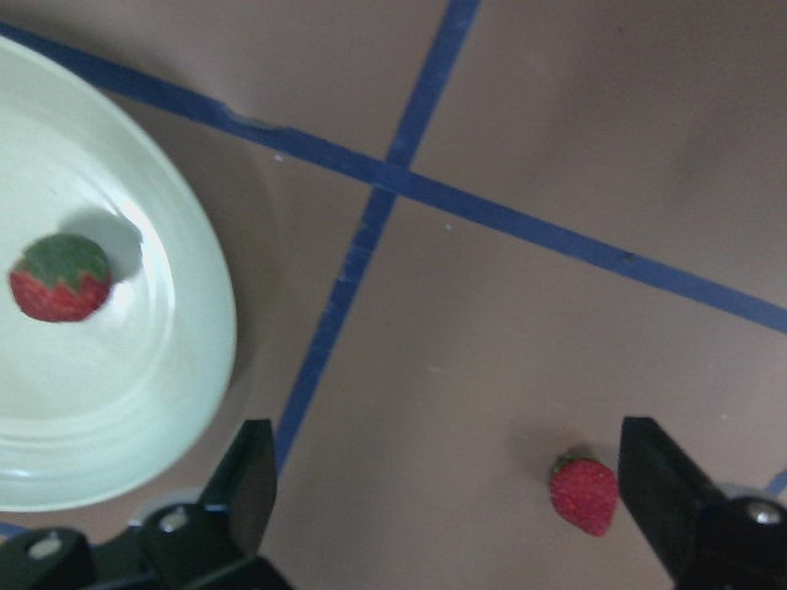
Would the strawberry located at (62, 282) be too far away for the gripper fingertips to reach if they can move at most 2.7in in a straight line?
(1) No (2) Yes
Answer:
(2)
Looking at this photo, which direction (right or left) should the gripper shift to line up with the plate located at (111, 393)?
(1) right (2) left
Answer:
(2)
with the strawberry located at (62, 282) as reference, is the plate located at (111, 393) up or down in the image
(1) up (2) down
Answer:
(2)
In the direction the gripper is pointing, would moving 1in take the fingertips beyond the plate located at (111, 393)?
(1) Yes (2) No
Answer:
(2)
